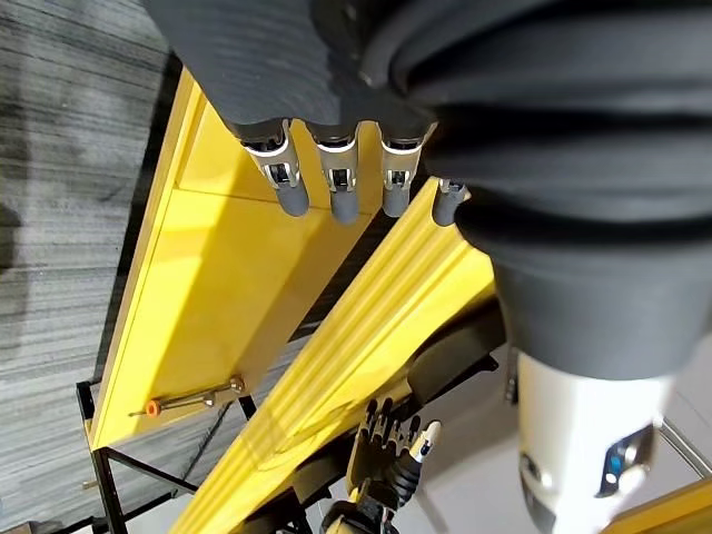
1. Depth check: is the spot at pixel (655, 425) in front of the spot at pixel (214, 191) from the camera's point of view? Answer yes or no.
Yes
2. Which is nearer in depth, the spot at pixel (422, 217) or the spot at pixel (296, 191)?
The spot at pixel (296, 191)
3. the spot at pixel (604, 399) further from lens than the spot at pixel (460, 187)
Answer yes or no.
No
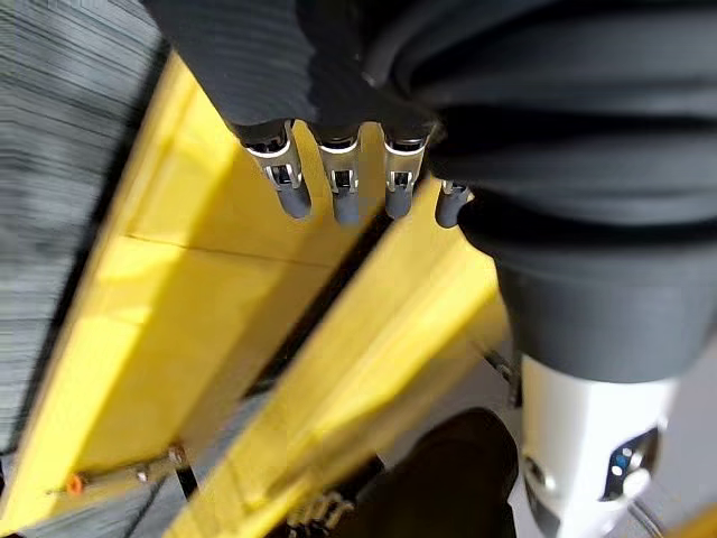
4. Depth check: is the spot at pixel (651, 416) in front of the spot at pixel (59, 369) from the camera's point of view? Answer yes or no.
Yes
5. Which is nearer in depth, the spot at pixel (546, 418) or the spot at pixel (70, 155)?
The spot at pixel (546, 418)
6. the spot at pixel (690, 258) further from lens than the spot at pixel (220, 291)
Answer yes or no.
No
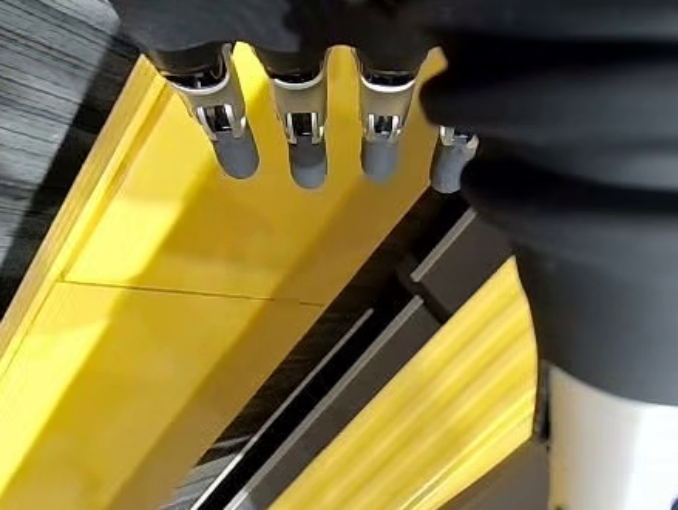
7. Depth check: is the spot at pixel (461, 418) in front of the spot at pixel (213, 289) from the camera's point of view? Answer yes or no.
Yes
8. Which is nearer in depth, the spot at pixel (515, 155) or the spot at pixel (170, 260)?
The spot at pixel (515, 155)
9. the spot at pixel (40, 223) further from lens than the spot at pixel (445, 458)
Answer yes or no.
Yes
